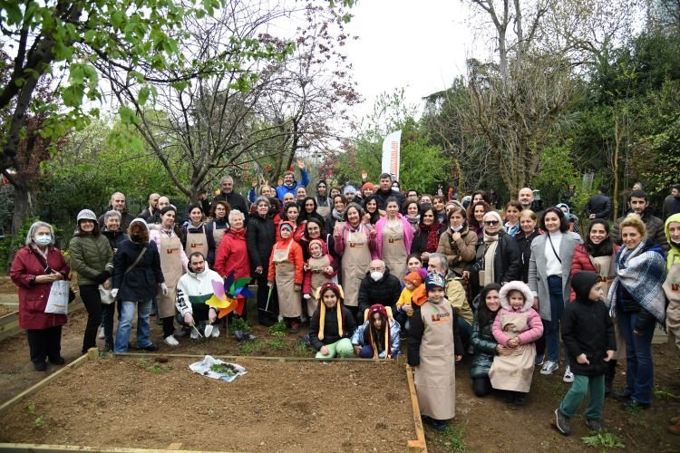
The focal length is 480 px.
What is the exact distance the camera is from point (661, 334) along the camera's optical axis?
22.2ft

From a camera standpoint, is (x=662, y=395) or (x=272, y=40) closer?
(x=662, y=395)

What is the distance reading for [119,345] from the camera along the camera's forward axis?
5.89 meters

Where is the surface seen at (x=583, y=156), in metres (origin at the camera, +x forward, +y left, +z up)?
(18.62, -9.35, 2.70)

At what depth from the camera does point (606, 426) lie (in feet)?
15.2

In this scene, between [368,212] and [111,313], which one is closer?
[111,313]

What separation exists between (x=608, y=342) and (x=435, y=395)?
165cm

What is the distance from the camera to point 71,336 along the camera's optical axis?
7.04 m

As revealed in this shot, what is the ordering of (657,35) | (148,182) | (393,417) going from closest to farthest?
(393,417) → (148,182) → (657,35)

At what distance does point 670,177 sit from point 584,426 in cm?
980

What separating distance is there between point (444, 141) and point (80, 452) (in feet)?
64.8

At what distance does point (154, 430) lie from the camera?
3980 millimetres

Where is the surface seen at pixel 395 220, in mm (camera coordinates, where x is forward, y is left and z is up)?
(6926, -797, 84)

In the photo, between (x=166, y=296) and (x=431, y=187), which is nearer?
(x=166, y=296)

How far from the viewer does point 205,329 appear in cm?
665

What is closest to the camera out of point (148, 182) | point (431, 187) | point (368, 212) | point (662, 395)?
point (662, 395)

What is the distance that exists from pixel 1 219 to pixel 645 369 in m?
17.1

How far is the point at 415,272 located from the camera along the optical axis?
5.87 metres

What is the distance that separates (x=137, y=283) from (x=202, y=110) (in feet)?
12.7

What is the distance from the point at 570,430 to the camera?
4551 millimetres

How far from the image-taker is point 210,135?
837 cm

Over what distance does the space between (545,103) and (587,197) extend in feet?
21.9

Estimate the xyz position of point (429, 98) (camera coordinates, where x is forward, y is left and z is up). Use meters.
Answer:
(26.14, -4.82, 6.92)
